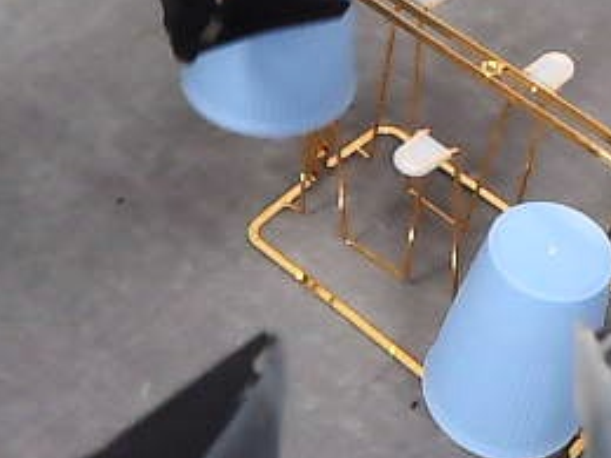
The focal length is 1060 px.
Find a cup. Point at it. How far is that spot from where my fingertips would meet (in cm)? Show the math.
Where the fingertips would meet: pixel (450, 358), depth ≈ 13.4 cm
Cup: pixel (497, 369), depth ≈ 46.1 cm
Forward = object depth - fingertip depth = 46.1 - 13.4 = 32.7 cm
Right of the fingertips ≈ 2.0 cm
Down from the fingertips ≈ 6.8 cm
Straight-line distance = sqrt(forward^2 + right^2 + down^2) = sqrt(32.7^2 + 2.0^2 + 6.8^2) = 33.5 cm
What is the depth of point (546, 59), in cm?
54.1
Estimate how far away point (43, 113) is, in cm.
65.6
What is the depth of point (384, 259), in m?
0.615
